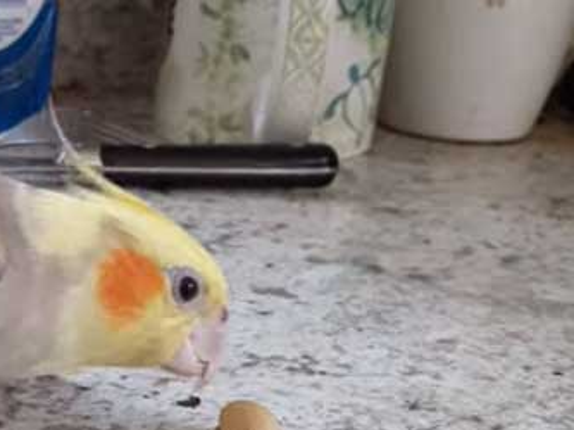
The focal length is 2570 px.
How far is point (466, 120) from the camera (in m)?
0.775
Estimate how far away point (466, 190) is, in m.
0.735
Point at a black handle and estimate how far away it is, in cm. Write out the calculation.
Location: (221, 164)
Endpoints: (102, 164), (338, 164)
Span in the image = 338 - 102 = 236 px
Real span: about 6.5 cm
Depth = focal length * real span / span in the image = 2570 * 6.5 / 236 = 70.8 cm
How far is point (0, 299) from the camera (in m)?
0.520
